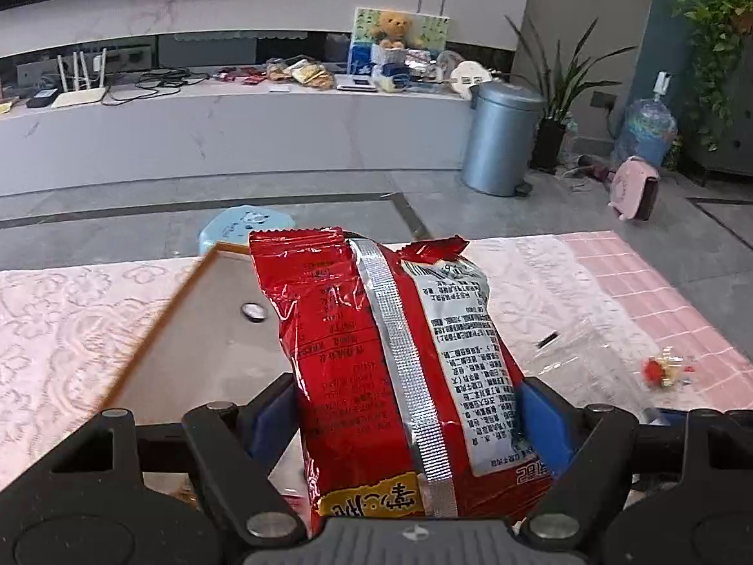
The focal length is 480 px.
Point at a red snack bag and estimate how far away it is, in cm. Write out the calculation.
Location: (407, 376)
Endpoints: (301, 395), (505, 348)
Size in pixels = sqrt((505 - 301)^2 + (395 - 348)^2) = 209 px
Actual size ≈ 6.1 cm
Distance = focal length * actual size / size in pixels = 480 * 6.1 / 209 = 14.0 cm
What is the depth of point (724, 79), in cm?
215.8
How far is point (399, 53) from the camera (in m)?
1.68
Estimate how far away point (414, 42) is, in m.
1.74
